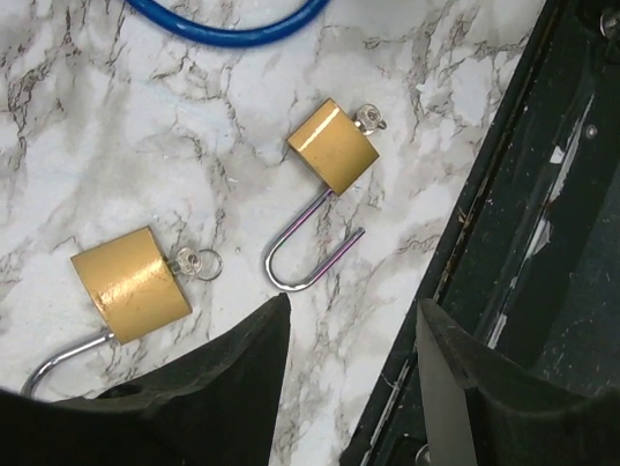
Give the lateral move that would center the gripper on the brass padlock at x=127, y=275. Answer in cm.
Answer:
Left by 15.3 cm.
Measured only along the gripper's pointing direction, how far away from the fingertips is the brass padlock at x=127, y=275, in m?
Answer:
About 0.095 m.
